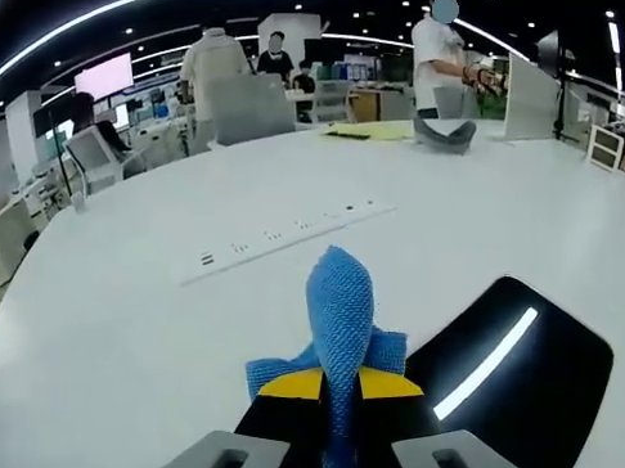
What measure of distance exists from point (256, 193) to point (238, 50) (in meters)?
1.881

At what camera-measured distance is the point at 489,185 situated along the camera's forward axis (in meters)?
0.427

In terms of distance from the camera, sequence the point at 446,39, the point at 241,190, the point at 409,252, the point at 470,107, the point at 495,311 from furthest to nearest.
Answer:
the point at 470,107 → the point at 446,39 → the point at 241,190 → the point at 409,252 → the point at 495,311

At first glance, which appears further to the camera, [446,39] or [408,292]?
[446,39]

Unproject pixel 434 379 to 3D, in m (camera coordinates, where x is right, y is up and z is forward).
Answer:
(0.079, -0.096, 0.148)

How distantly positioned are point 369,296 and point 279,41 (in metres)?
4.343

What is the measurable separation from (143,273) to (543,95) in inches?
61.31

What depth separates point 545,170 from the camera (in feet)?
1.740

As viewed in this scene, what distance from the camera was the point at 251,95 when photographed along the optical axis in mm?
1350

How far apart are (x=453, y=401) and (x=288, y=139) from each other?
2.602 ft

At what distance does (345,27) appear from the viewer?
476.9cm

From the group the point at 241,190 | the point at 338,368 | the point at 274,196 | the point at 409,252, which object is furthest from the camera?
the point at 241,190

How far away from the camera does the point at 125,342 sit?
19.6 centimetres

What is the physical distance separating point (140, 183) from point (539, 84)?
1.556 m

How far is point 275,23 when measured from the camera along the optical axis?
14.525 feet

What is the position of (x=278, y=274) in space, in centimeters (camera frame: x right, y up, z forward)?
(-3.4, -4.0, 26.5)

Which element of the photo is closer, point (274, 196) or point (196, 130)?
point (274, 196)

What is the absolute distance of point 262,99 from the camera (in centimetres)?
139.3

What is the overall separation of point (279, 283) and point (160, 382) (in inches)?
5.62

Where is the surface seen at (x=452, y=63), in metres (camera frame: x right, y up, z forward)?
(0.729, 0.944, 1.123)

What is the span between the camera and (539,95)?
787 mm

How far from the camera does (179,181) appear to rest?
0.557m

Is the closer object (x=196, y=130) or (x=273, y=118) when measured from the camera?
(x=273, y=118)
